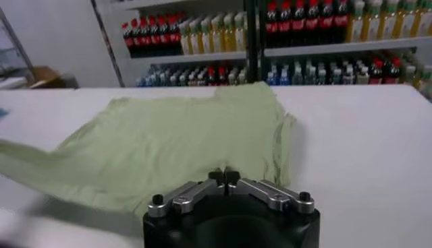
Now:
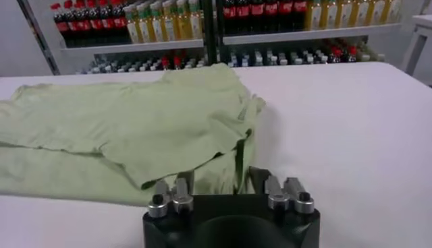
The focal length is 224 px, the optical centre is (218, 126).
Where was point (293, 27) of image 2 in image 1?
[333, 40]
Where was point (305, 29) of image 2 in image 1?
[345, 42]
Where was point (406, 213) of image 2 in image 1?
[380, 206]
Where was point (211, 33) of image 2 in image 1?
[254, 47]
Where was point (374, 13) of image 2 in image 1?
[421, 25]
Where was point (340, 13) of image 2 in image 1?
[383, 26]
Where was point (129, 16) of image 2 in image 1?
[183, 32]
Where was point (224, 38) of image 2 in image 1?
[265, 50]
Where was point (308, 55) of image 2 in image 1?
[348, 66]
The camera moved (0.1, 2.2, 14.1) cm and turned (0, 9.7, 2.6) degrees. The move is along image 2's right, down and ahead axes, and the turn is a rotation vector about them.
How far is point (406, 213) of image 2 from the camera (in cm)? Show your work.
In image 1: (380, 206)
Lens distortion: small
With the camera's turn undone = (380, 206) rotated by (0, -9.7, -2.6) degrees = (331, 192)
Parallax in x = 331 - 406 = -75 px
Pixels from centre = 331 - 218 = 113 px
Depth = (focal length * move right - pixels from centre * move ahead) / parallax = (224 * 0.1 - 113 * 14.1) / (-75) = (22.4 - 1593.3) / (-75) = -1570.9 / (-75) = 20.9 cm
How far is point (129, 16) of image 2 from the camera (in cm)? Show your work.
In image 1: (183, 32)
Lens distortion: small
With the camera's turn undone = (183, 32) rotated by (0, -9.7, -2.6) degrees = (138, 31)
Parallax in y = 31 - 16 = 15 px
Pixels from centre = 31 - 126 = -95 px
Depth = (focal length * move down - pixels from centre * move ahead) / parallax = (224 * 2.2 - (-95) * 14.1) / 15 = (492.8 - (-1339.5)) / 15 = 1832.3 / 15 = 122.2 cm
